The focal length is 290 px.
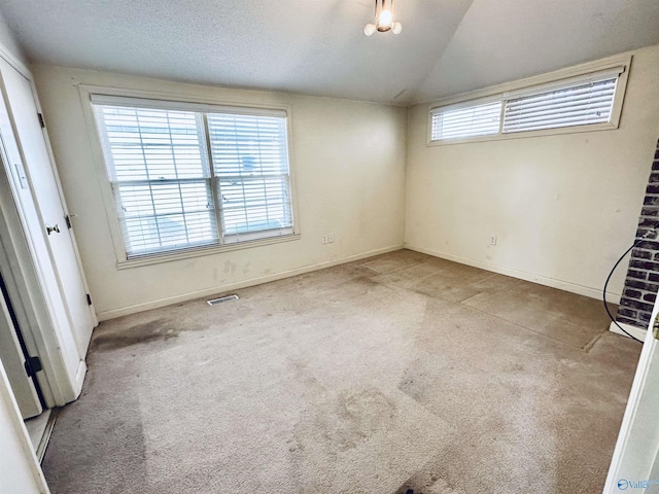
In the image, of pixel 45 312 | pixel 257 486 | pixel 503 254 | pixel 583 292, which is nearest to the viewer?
pixel 257 486

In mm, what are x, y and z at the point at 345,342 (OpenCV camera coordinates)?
(126, 752, 2314)

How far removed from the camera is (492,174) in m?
3.55

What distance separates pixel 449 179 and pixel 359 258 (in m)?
1.66

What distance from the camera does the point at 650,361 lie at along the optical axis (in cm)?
68

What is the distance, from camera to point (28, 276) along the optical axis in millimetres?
1597

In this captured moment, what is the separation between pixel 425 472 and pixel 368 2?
312 cm

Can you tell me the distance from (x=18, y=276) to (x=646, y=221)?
13.3 ft

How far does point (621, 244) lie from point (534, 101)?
64.7 inches

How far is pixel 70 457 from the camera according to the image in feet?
4.67

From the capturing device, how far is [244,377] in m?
1.96

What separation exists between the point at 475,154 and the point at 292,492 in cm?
384

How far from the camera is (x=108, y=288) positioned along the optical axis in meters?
2.75

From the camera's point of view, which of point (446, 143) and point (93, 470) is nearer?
point (93, 470)

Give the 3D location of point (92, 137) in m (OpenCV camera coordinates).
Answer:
(-2.01, -0.93, 2.48)

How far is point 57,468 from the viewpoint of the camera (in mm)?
1369

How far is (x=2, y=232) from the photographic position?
150 cm

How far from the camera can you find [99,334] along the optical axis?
99.3 inches

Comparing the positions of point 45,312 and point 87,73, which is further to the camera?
point 87,73

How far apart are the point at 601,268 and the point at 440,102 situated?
266 cm

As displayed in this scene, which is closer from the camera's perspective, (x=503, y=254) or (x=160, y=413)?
(x=160, y=413)

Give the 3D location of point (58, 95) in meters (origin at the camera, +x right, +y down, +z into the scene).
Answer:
(-2.15, -1.20, 2.32)

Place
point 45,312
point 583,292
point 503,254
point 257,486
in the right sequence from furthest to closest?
point 503,254
point 583,292
point 45,312
point 257,486
